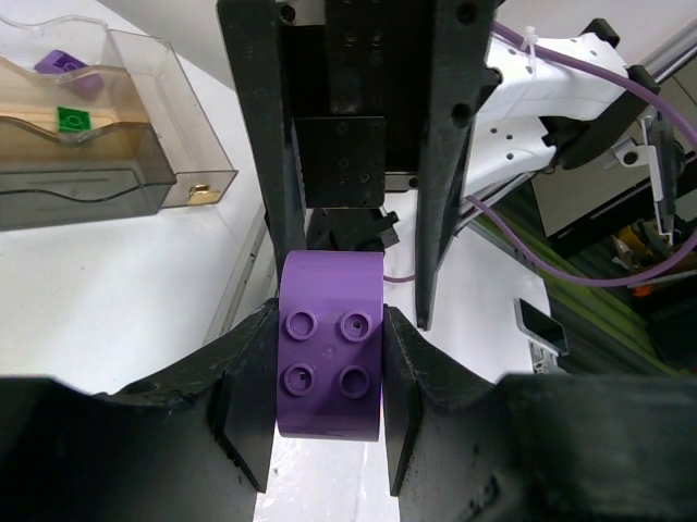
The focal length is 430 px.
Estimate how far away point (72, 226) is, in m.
0.43
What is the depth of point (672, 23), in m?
0.60
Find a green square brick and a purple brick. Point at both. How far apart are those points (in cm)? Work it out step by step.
Green square brick: pixel (73, 120), depth ≈ 46.7 cm
Purple brick: pixel (330, 307), depth ≈ 13.2 cm
Gap across the image ≈ 34.5 cm
Depth gap = 46.7 - 13.2 = 33.5 cm
Distance = √(gap across the image² + depth gap²) = √(34.5² + 33.5²) = 48.1 cm
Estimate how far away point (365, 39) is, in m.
0.16
